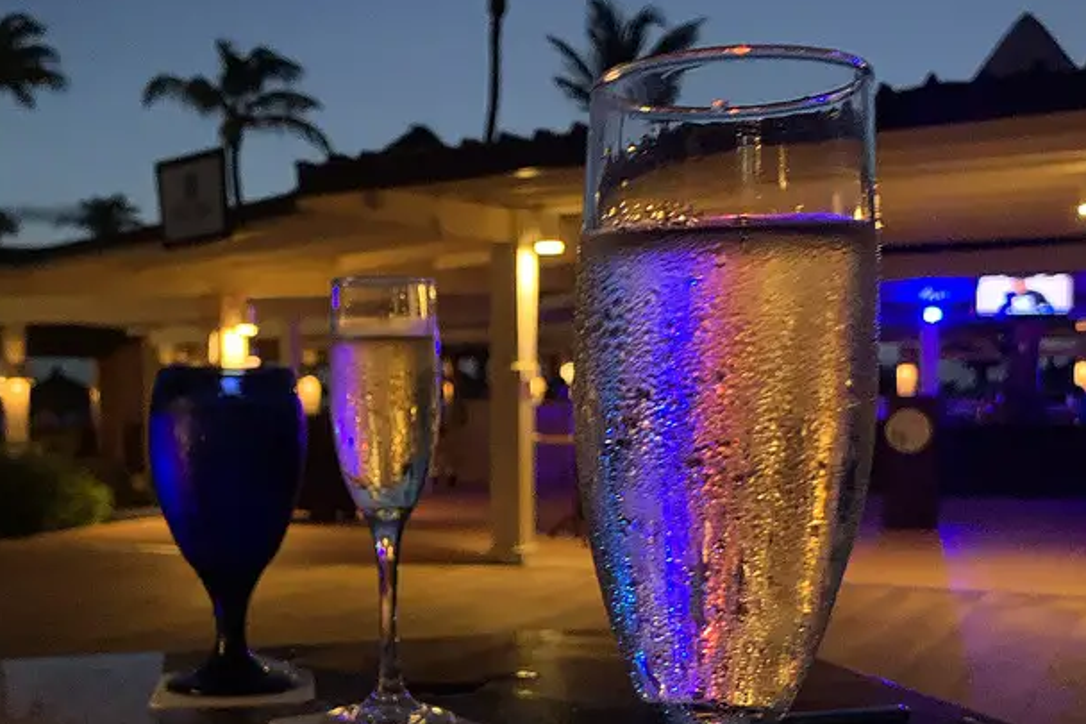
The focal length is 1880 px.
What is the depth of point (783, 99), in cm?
47.7
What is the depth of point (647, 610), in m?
0.489
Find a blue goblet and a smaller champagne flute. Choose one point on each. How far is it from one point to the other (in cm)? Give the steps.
Blue goblet: at (227, 497), depth: about 89.9 cm
Smaller champagne flute: at (386, 453), depth: about 90.8 cm
Gap in the image plane: about 7.9 cm
Depth gap = 90.8 - 89.9 = 0.9 cm
Distance = sqrt(gap in the image plane^2 + depth gap^2) = sqrt(7.9^2 + 0.9^2) = 8.0 cm
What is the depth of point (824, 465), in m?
0.479
